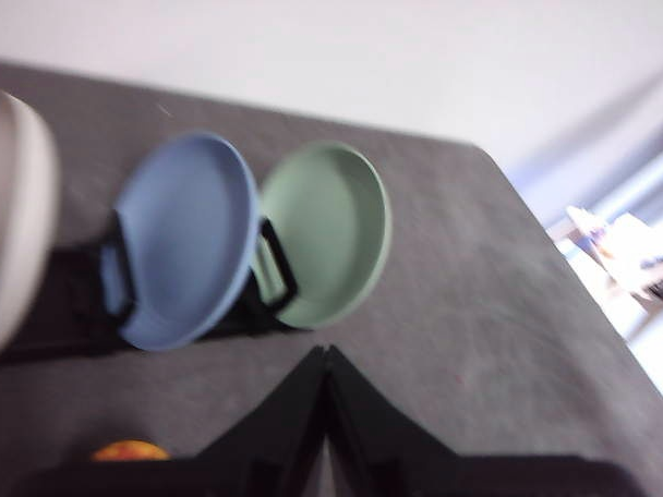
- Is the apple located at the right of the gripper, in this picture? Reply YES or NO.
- NO.
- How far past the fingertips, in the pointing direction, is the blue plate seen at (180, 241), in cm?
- Around 34.1 centimeters.
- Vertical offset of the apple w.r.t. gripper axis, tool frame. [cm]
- Down 19.1 centimeters.
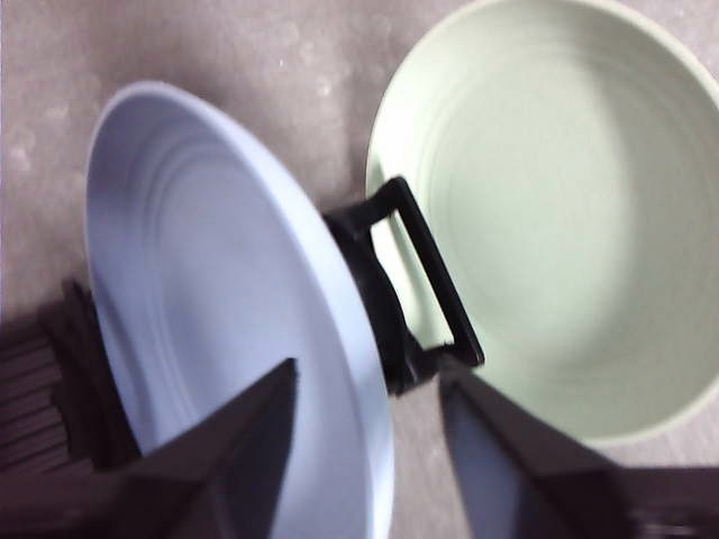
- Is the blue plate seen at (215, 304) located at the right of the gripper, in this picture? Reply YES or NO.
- NO.
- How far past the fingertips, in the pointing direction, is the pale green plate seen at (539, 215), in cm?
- Around 13.3 centimeters.
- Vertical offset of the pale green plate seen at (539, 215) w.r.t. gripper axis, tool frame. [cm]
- Up 1.0 centimeters.
